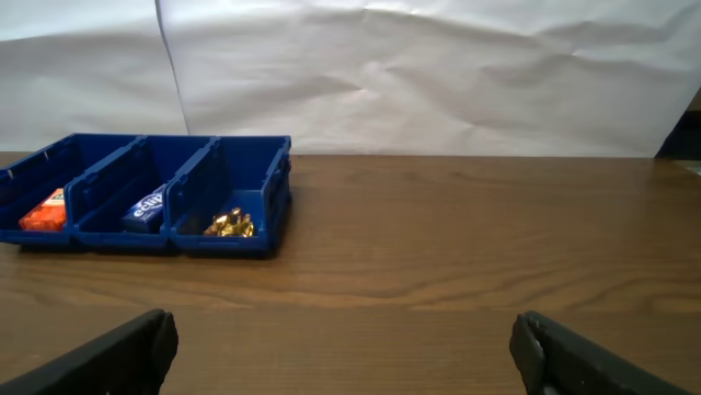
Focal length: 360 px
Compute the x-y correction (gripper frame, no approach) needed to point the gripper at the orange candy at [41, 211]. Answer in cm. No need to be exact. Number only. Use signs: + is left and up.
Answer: 34, -12
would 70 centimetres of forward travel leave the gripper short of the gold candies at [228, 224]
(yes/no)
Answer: no
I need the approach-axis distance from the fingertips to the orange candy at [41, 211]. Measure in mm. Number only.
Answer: 252
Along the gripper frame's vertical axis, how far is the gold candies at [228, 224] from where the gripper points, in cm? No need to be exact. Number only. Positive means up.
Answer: -15
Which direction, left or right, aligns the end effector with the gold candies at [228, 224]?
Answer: left
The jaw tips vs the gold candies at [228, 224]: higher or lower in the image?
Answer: lower
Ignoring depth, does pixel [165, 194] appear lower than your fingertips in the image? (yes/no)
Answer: no
